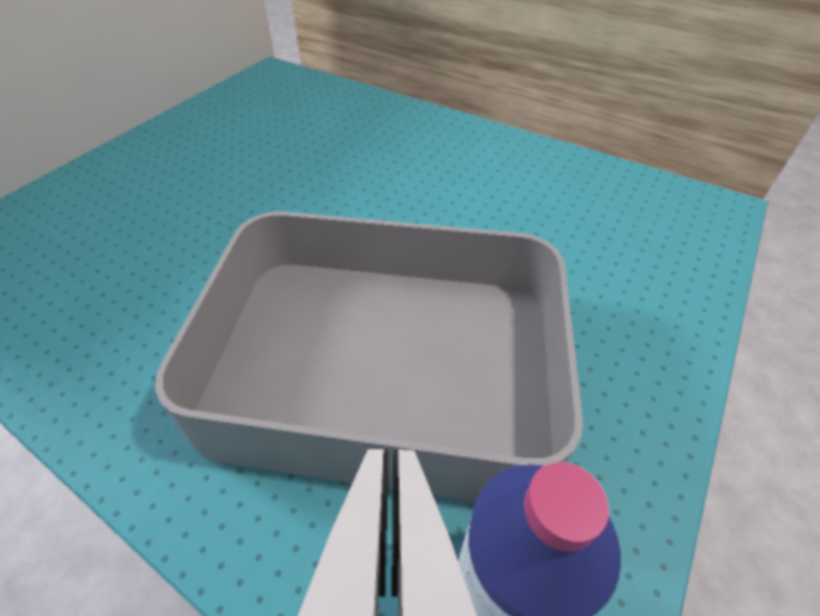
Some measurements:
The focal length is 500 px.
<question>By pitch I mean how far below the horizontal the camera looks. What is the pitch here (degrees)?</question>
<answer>50</answer>
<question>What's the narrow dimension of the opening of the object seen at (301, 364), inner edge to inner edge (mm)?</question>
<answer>197</answer>
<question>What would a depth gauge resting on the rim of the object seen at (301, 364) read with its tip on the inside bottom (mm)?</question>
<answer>65</answer>
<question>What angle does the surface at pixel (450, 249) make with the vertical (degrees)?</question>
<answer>0</answer>
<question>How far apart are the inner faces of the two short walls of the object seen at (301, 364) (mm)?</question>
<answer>274</answer>
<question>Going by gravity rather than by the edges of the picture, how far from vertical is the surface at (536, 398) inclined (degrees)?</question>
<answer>90</answer>
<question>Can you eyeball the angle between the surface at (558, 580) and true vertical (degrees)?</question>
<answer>34</answer>
